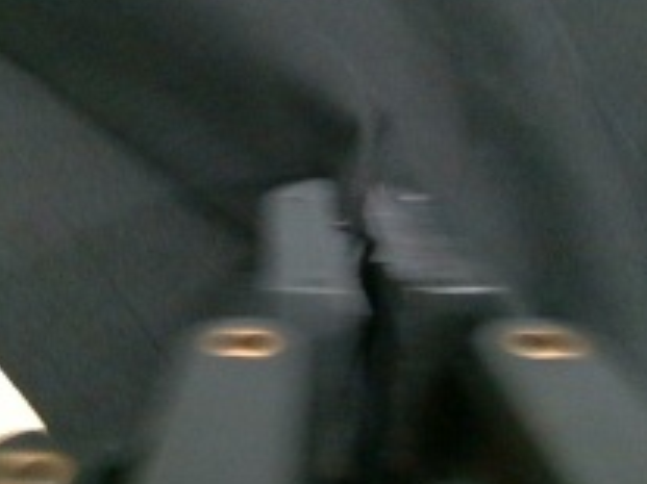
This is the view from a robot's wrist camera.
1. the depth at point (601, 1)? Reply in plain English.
About 176 mm.
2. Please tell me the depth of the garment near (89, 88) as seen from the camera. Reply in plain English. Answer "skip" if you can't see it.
126 mm or so.
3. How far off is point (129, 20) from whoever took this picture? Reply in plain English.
The camera is 126 mm from point (129, 20).
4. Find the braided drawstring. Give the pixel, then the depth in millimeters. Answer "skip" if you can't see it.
skip
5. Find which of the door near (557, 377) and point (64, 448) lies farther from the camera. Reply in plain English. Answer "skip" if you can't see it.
skip
